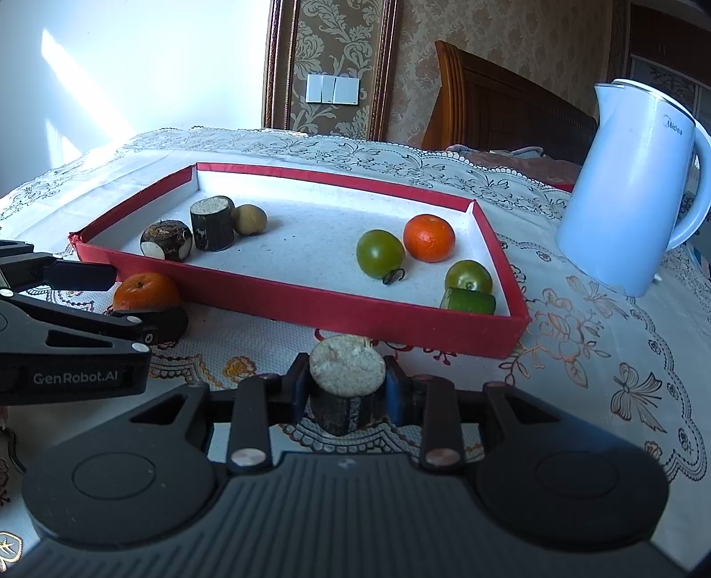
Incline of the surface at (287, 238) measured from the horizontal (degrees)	1
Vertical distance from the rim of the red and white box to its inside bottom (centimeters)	3.2
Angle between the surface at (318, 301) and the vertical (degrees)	10
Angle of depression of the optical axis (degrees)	37
